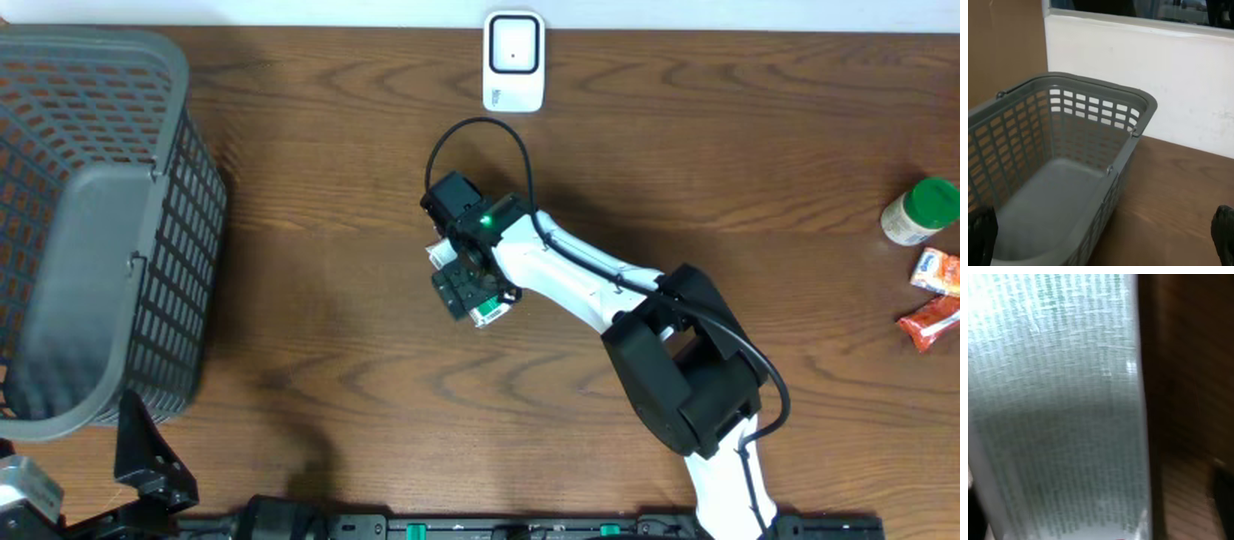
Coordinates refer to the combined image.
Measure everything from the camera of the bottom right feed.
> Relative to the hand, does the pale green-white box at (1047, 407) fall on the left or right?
left
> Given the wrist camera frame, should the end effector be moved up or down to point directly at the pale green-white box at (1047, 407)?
up
